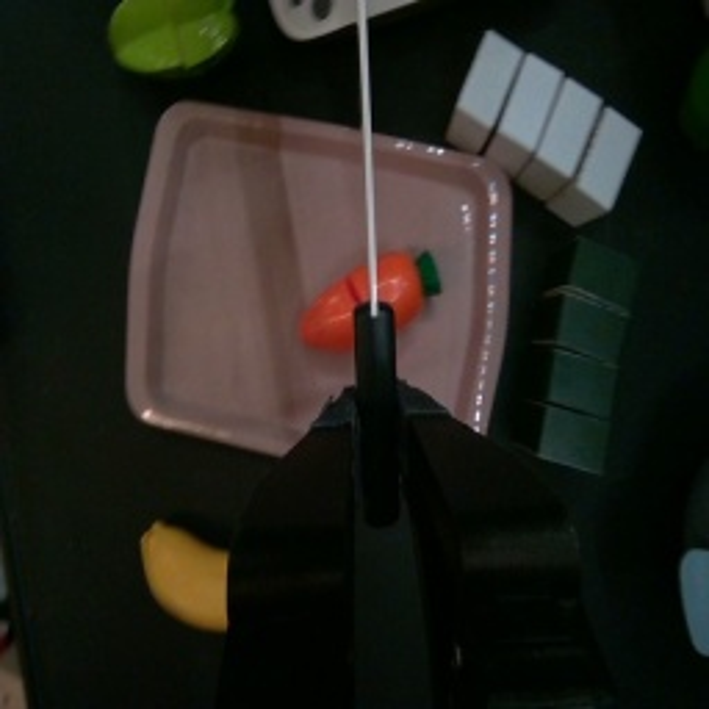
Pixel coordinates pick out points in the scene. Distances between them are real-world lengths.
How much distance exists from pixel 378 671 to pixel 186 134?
0.261 m

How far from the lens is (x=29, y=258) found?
0.255 meters

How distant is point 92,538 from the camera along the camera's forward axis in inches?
9.94

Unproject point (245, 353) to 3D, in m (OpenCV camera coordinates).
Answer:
(-0.065, -0.001, 0.259)

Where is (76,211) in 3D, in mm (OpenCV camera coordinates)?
(-165, -64, 256)

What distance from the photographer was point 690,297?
251 millimetres

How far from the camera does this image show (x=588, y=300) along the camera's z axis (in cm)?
22.5

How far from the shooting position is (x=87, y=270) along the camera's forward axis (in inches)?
10.06

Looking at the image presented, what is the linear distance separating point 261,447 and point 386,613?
104 mm

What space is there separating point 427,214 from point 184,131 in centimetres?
14.6

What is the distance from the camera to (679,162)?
25.2 centimetres

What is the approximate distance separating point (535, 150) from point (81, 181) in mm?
259

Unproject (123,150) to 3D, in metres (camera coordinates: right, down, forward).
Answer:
(-0.138, -0.092, 0.258)

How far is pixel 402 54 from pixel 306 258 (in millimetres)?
109

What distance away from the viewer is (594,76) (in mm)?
253

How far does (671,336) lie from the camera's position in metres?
0.250

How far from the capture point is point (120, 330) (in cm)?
25.7

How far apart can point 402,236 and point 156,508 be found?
0.617ft
